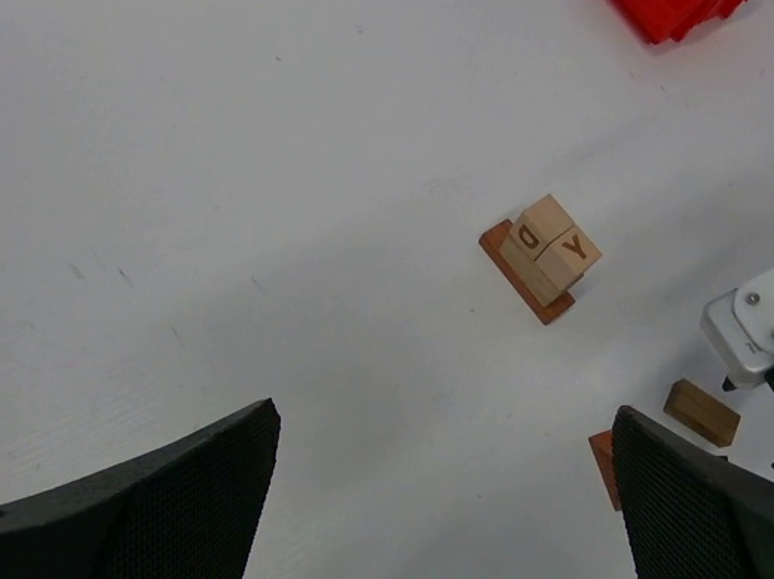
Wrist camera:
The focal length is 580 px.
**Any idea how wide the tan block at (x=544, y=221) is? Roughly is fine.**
Best guess: 0.03 meters.

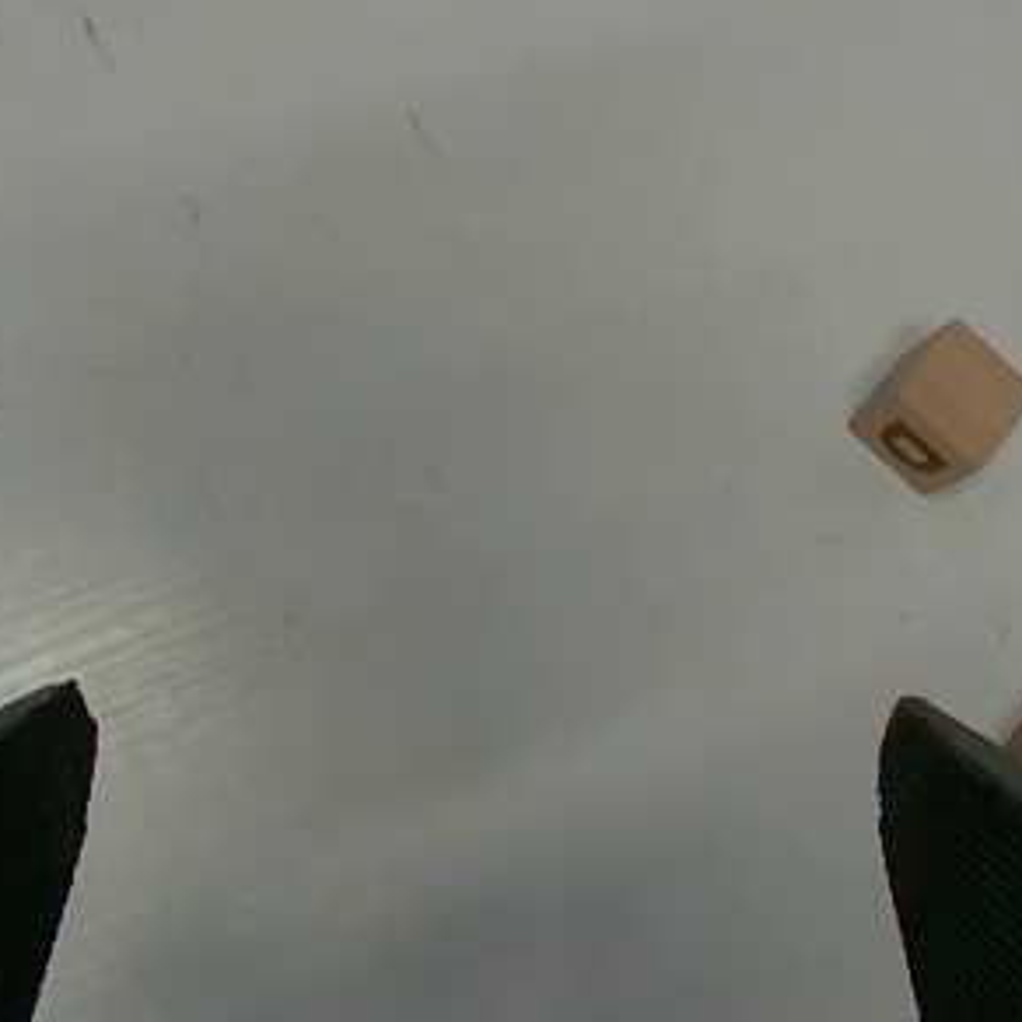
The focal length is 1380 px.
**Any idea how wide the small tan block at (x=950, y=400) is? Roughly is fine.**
Best guess: 0.04 meters.

